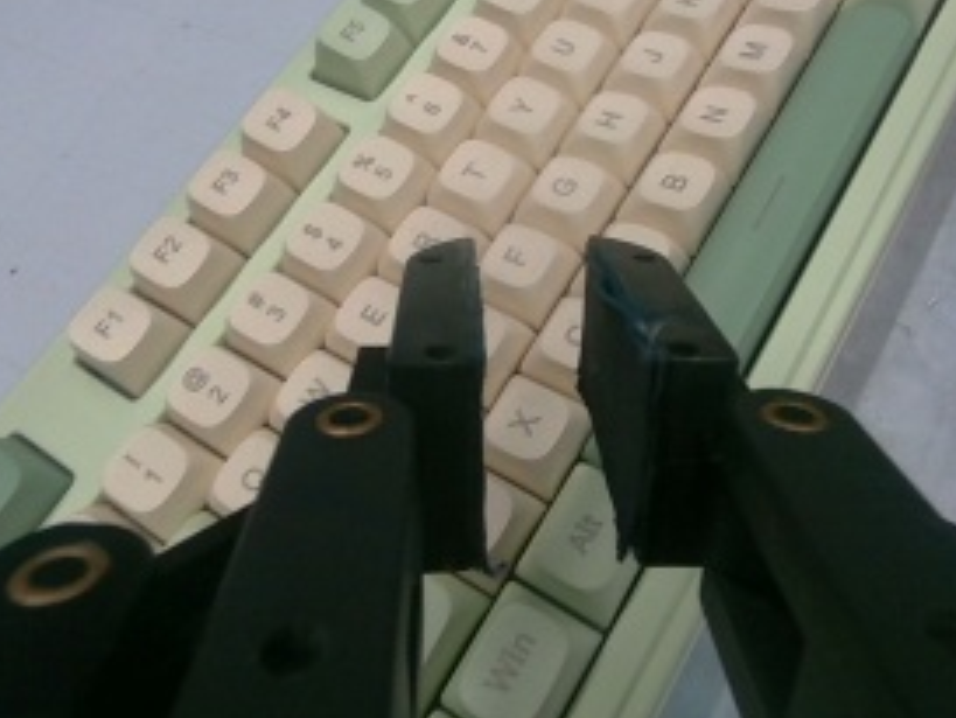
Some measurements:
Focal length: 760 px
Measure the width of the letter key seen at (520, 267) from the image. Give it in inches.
0.6

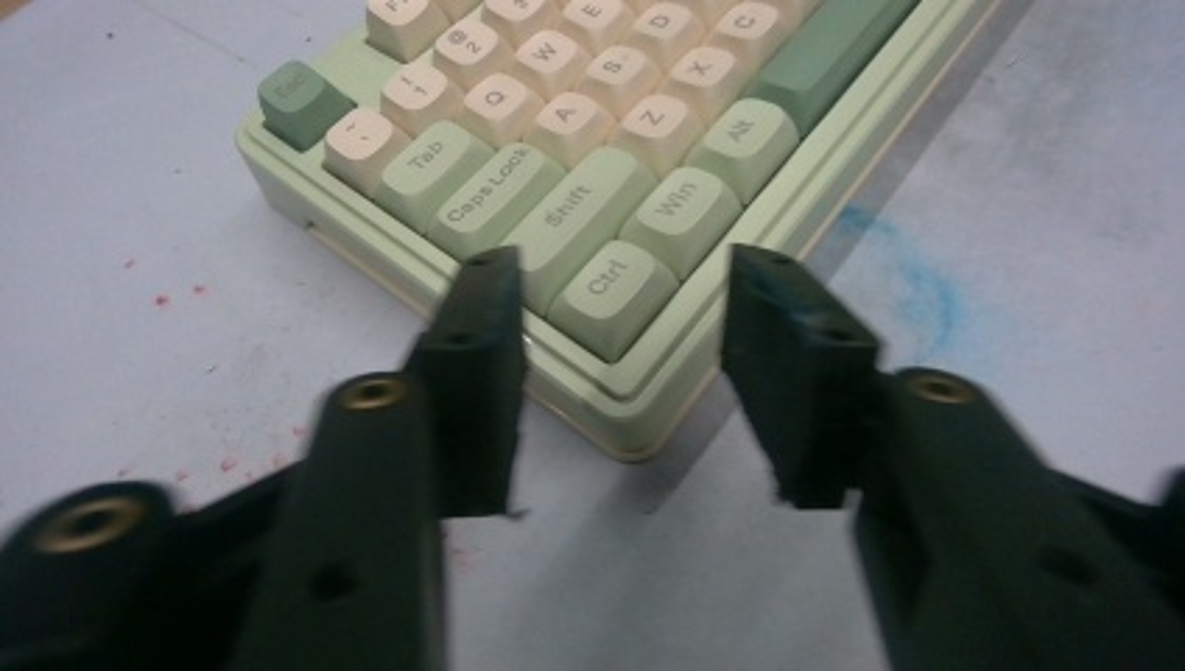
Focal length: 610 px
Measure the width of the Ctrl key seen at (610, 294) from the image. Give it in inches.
0.9

